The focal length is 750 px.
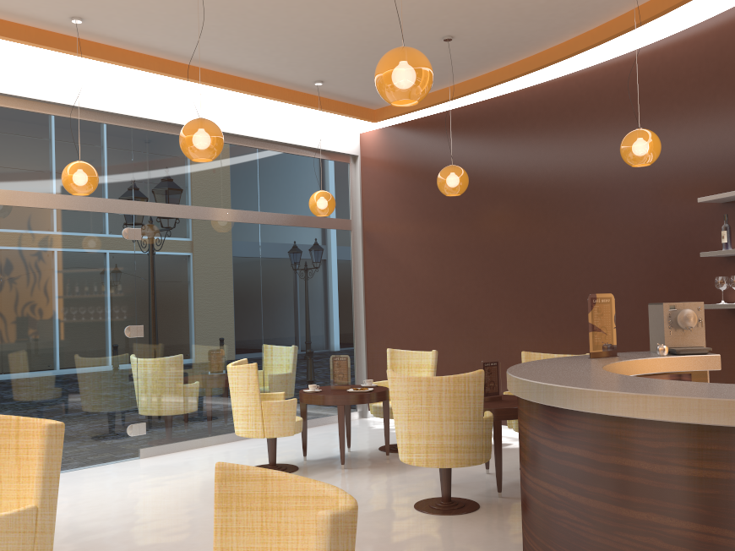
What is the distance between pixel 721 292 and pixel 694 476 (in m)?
3.86

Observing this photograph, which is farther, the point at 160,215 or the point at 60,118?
the point at 160,215

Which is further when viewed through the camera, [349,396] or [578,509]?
[349,396]

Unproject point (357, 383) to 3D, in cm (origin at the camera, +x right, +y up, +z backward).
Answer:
(-13, -143, -990)

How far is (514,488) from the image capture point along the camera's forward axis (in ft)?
19.5

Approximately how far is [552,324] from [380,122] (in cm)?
363

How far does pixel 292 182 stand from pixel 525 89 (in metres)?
2.97

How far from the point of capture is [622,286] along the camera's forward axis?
7.23 metres

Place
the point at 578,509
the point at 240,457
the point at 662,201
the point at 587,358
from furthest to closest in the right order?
the point at 240,457 > the point at 662,201 > the point at 587,358 > the point at 578,509

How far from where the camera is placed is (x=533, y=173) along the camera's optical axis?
813 centimetres

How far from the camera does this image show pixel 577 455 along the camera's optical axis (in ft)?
10.9

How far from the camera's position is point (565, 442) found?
340 centimetres

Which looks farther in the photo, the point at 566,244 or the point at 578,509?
the point at 566,244

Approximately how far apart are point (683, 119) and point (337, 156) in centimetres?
452

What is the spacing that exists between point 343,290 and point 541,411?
634cm

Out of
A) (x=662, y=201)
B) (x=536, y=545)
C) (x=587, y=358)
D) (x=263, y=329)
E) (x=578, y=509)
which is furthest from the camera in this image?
(x=263, y=329)

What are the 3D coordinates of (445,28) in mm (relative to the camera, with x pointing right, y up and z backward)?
(714, 2261, -6910)

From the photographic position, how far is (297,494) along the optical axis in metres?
2.14

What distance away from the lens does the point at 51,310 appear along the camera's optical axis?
6.99 m

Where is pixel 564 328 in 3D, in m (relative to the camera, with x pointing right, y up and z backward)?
(2.04, -0.55, -7.80)

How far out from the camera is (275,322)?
8.96 metres

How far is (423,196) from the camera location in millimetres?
9290

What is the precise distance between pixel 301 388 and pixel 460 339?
6.72 feet
